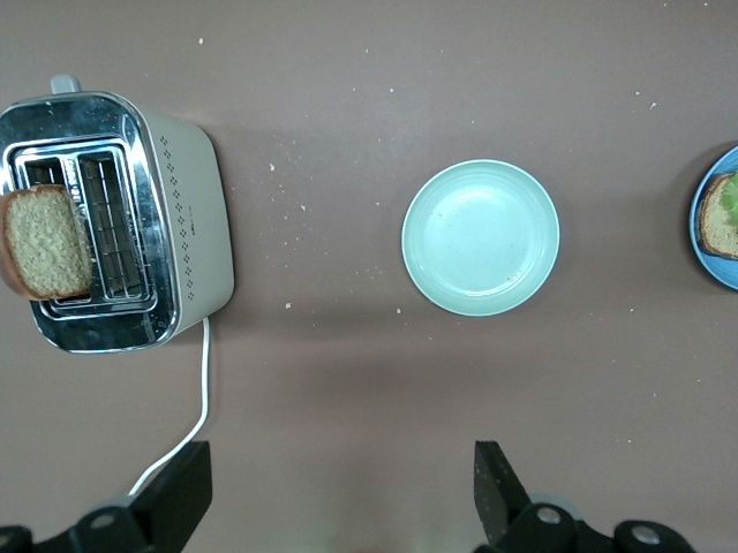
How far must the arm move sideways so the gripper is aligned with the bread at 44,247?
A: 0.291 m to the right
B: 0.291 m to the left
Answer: B: 0.291 m to the left
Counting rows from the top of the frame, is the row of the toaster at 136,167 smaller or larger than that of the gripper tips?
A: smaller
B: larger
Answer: A: smaller
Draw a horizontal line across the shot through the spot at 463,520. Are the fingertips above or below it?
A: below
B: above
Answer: B: above
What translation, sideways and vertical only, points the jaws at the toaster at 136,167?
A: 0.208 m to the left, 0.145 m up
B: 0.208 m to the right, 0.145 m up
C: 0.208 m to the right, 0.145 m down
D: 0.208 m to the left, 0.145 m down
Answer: A: 0.208 m to the left, 0.145 m up
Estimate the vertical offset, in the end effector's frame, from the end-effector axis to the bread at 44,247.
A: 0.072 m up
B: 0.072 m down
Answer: A: 0.072 m up
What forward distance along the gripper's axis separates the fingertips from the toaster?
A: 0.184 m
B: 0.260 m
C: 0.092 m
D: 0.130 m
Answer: B: 0.260 m
